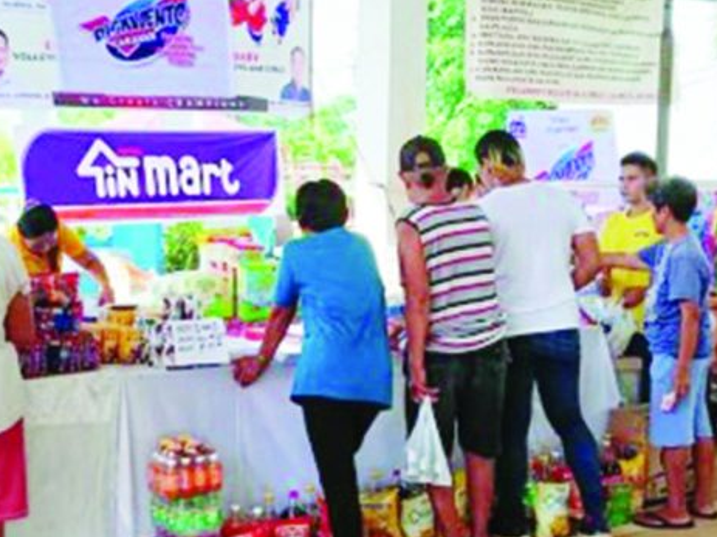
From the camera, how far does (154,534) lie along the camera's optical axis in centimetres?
333

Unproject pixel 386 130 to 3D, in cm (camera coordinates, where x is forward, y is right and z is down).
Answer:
(548, 14, -69)

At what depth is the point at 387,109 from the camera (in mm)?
5463

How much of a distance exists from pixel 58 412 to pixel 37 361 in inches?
6.4

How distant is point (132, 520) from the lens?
331 cm

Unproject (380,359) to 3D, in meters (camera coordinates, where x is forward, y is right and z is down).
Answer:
(3.30, 0.07, 0.28)

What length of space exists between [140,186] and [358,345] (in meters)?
1.49

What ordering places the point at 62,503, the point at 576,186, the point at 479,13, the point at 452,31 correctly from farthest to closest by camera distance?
the point at 452,31 → the point at 576,186 → the point at 479,13 → the point at 62,503

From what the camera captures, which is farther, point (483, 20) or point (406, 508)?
point (483, 20)

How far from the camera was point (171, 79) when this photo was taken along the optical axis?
4245mm

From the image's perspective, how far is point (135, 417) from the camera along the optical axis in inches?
130

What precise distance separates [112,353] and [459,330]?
111cm

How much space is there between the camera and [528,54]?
557 cm

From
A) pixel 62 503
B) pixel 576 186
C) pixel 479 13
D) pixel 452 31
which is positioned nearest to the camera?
pixel 62 503

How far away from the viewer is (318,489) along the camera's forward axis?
12.0ft

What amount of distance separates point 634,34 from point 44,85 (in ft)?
11.2

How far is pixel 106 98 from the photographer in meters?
4.07

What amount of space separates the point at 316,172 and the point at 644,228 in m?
1.62

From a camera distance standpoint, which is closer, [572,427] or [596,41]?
[572,427]

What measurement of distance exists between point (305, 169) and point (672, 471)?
249 cm

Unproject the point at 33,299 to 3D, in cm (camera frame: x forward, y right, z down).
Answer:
(315, -95, 9)

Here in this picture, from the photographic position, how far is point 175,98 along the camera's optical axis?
426 centimetres
